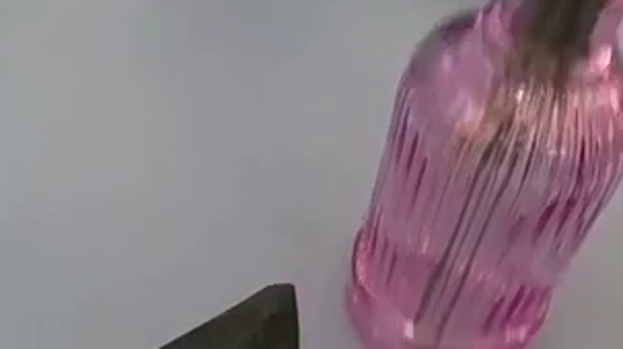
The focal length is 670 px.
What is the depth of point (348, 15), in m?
0.336
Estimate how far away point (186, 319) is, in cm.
20.5
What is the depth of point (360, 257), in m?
0.206
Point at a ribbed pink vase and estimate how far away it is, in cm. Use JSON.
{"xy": [512, 136], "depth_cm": 14.3}
